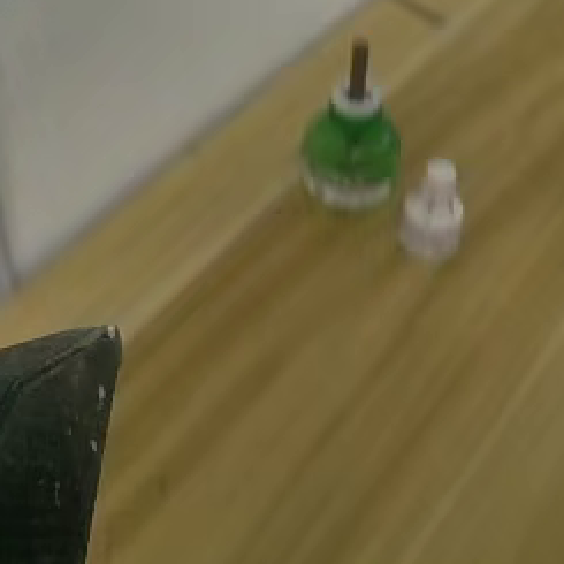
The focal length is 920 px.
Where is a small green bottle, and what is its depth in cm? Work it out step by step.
Position in the image: (351, 143)
Edges: (311, 125), (392, 125)
Size in pixels = 392 - 311 = 81 px
True size: about 3.7 cm
Distance from the camera = focal length * true size / size in pixels = 920 * 3.7 / 81 = 42.0 cm
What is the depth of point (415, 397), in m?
0.367
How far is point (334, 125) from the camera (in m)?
0.411
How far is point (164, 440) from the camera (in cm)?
35.6
